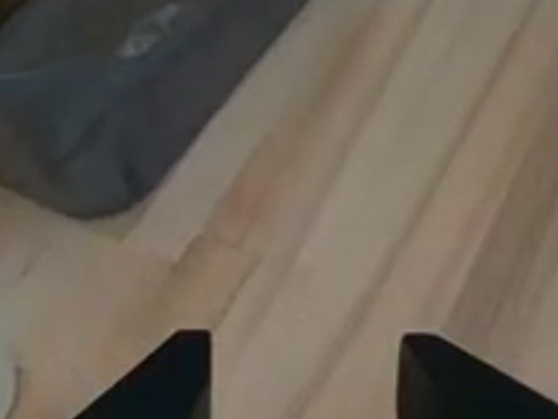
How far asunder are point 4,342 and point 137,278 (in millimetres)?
50

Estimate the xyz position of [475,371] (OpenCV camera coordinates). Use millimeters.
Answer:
(19, 16, 94)

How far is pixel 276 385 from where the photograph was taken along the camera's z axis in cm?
29.1

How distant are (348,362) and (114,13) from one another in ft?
0.643

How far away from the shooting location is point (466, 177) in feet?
1.084

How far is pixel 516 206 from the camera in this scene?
32.0 cm

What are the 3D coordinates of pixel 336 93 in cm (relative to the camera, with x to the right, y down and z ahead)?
(2.2, -4.4, 36.3)

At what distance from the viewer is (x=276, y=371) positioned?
0.963 feet

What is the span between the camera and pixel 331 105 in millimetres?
360

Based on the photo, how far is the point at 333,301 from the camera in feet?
1.006

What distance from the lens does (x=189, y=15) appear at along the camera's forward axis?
0.324 metres

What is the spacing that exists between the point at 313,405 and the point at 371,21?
0.171 metres

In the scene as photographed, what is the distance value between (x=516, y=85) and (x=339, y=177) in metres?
0.076

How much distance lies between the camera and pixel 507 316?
29.5 centimetres

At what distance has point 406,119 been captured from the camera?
350 millimetres

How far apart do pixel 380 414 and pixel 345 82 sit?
14.0 cm

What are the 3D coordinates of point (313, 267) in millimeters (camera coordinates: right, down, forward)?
(11, 19, 316)

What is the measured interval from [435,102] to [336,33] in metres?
0.056
